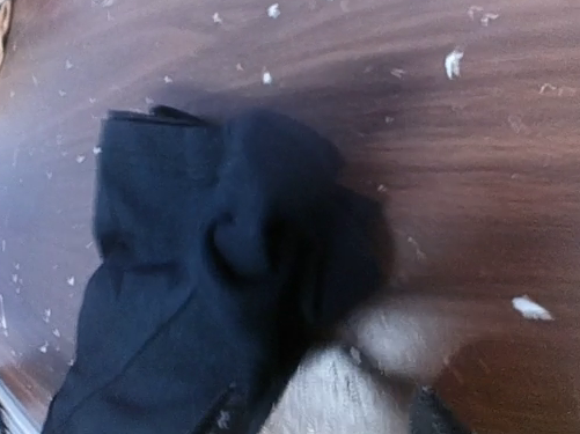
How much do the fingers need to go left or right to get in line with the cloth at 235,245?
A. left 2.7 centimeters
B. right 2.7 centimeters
A
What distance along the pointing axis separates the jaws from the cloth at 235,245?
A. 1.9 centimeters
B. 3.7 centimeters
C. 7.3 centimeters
B
